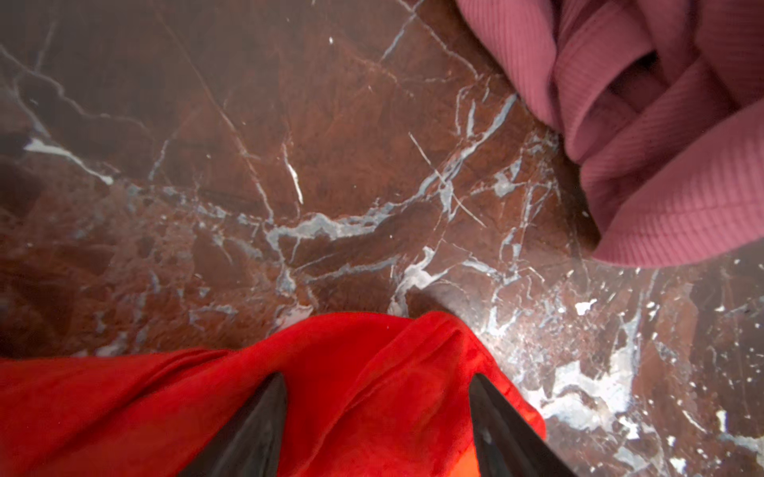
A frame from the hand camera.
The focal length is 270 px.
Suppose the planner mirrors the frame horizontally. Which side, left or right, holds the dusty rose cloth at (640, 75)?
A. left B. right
A. left

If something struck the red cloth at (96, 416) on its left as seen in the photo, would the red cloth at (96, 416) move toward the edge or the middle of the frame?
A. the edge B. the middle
B. the middle

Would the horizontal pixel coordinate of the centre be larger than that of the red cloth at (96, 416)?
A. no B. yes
B. yes

